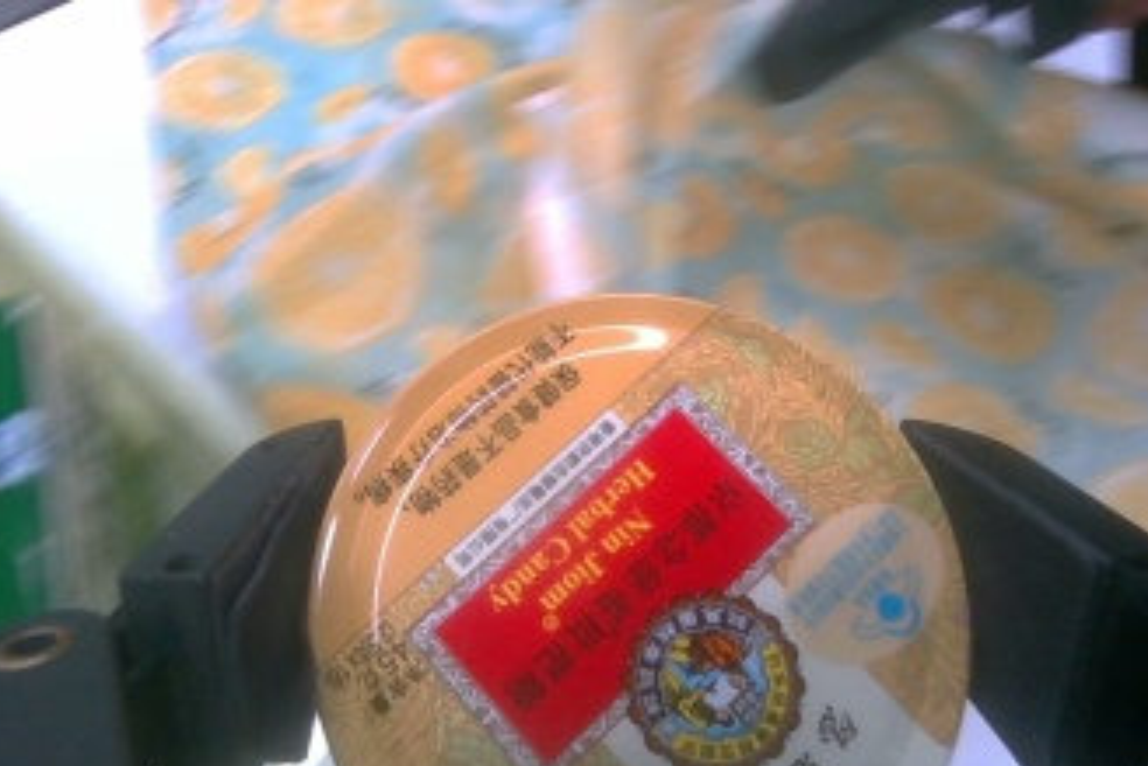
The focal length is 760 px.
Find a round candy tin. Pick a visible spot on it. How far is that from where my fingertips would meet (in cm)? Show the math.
Where the fingertips would meet: pixel (611, 470), depth: about 11.4 cm
Round candy tin: pixel (642, 610), depth: about 7.1 cm
Ahead = object depth - fingertip depth = 7.1 - 11.4 = -4.3 cm
Right of the fingertips: about -0.1 cm
Down from the fingertips: about 1.0 cm
Distance = sqrt(ahead^2 + right^2 + down^2) = sqrt((-4.3)^2 + (-0.1)^2 + 1.0^2) = 4.4 cm
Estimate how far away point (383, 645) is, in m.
0.071
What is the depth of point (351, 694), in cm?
7.0
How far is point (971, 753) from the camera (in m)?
0.226
